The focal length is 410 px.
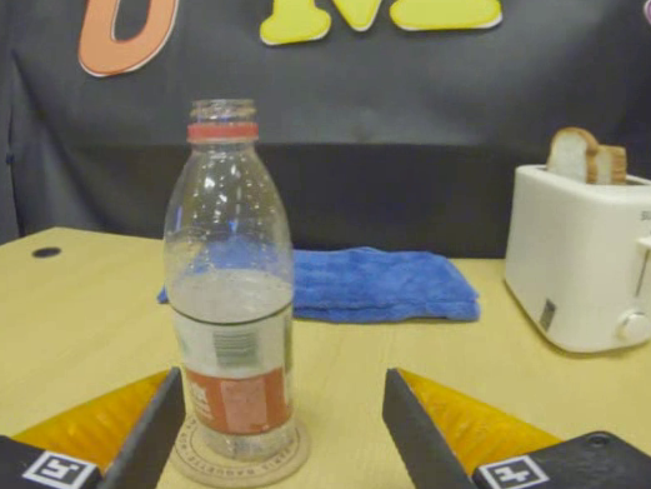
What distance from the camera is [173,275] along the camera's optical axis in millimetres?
171

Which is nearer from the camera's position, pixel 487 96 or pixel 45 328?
pixel 45 328

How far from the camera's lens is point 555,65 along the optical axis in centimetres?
41.3

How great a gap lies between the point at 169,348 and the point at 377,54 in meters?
0.497

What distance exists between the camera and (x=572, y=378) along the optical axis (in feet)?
0.955

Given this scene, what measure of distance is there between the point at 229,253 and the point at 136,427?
89 mm

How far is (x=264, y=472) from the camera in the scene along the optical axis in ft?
0.697

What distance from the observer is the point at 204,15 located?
0.566 m

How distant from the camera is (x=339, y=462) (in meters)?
0.234

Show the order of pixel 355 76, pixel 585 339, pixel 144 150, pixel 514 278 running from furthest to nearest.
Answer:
pixel 144 150 → pixel 355 76 → pixel 514 278 → pixel 585 339

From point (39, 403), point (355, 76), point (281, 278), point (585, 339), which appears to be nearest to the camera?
point (281, 278)

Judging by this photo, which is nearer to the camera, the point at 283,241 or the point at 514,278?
the point at 283,241

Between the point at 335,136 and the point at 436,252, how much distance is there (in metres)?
0.245

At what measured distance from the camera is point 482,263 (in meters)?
0.569

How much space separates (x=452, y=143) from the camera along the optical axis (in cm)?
50.4

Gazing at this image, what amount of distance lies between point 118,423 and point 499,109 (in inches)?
21.21

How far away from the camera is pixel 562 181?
1.099 ft

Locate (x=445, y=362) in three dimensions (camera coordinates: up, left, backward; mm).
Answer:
(-125, -112, -345)

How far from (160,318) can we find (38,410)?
19.6 cm

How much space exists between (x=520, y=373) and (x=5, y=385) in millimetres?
466

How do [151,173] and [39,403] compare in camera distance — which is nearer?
[39,403]

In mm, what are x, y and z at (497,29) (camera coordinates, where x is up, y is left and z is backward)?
(316, -242, -427)

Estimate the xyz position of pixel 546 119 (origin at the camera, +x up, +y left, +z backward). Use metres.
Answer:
(0.177, -0.299, -0.448)
